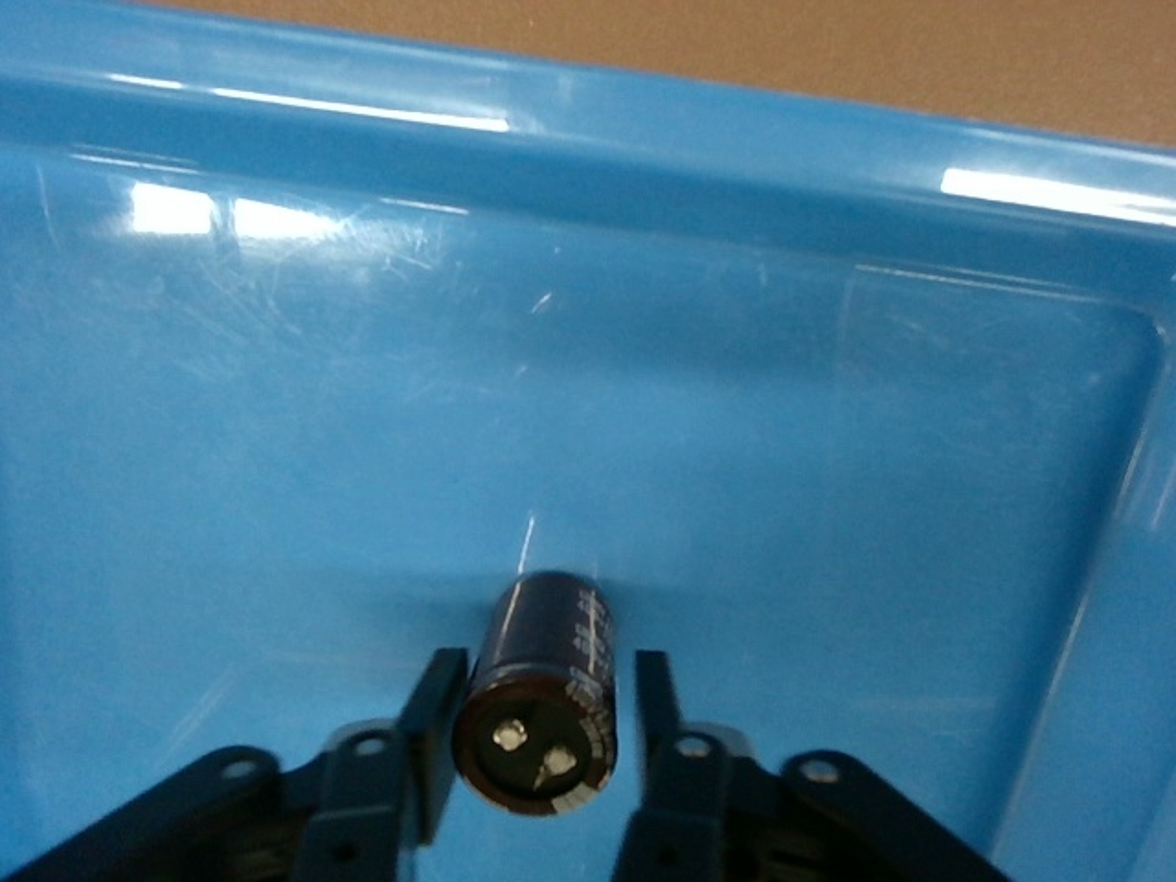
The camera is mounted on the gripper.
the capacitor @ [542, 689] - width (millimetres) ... 27
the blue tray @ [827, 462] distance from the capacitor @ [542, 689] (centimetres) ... 8.2
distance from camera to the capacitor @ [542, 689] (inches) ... 4.8
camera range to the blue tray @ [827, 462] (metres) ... 0.161
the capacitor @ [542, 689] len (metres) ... 0.051
